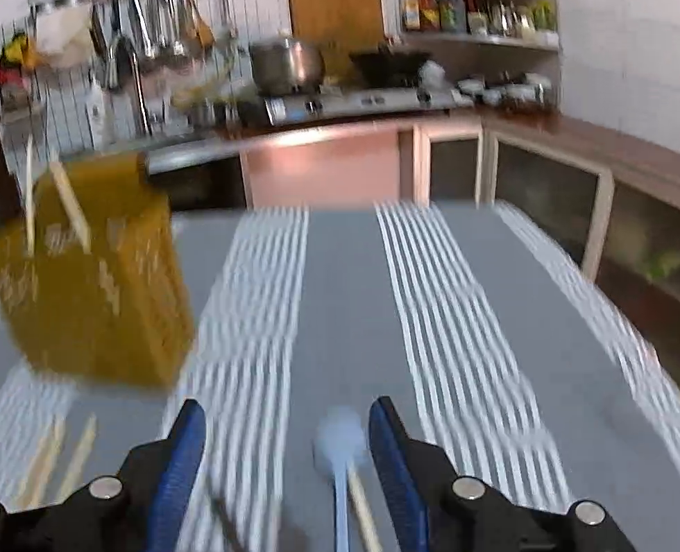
Distance (the spot at [517, 497], the spot at [282, 191]) (cm): 114
depth to the spot at [517, 497] (cm): 21
the spot at [569, 38] → the spot at [545, 179] length (cm): 80
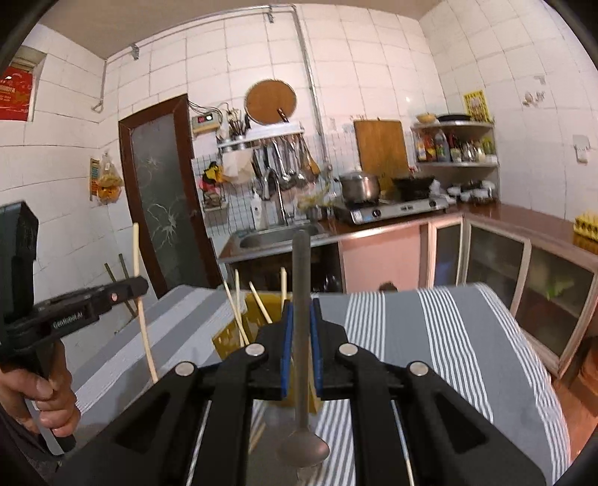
Distance (the spot at [279, 206], the spot at [359, 254]) (cm): 66
depth to the spot at [250, 336] (cm): 36
the spot at [168, 242] → the spot at [142, 288] length (cm): 167
